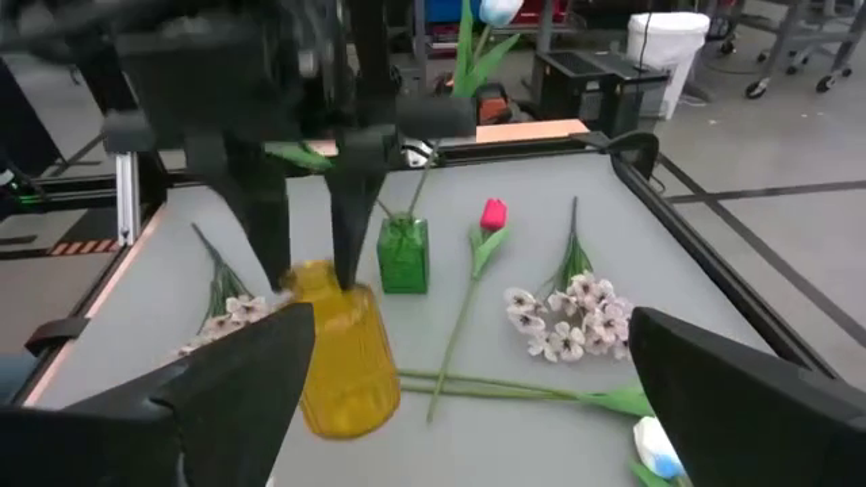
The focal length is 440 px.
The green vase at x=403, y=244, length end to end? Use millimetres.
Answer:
87 mm
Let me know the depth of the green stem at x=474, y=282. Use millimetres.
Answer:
505 mm
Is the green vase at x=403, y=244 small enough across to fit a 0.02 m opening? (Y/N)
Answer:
N
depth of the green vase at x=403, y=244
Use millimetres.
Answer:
461 mm
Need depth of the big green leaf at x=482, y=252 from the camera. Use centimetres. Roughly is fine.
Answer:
53 cm
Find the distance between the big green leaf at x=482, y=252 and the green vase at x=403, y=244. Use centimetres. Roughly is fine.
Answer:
11 cm
